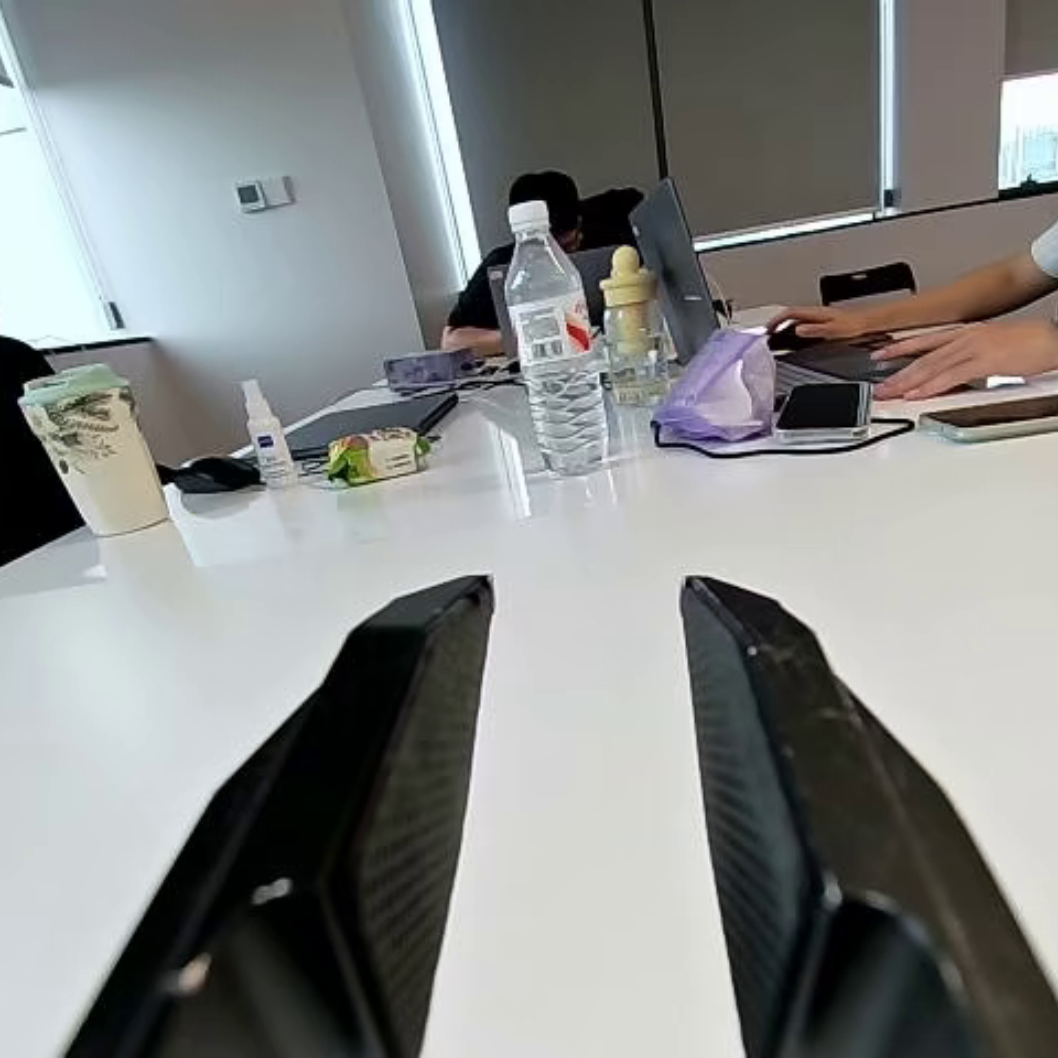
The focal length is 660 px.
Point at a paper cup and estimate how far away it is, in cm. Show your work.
Pixel: (80, 408)
Endpoints: (67, 370), (119, 534)
Size in the image = sqrt((119 - 67)^2 + (534 - 370)^2) = 172 px
True size ≈ 15.7 cm
Distance from the camera = focal length * true size / size in the image = 660 * 15.7 / 172 = 60.2 cm
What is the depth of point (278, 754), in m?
0.062
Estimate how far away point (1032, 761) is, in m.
0.211
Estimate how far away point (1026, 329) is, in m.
0.668
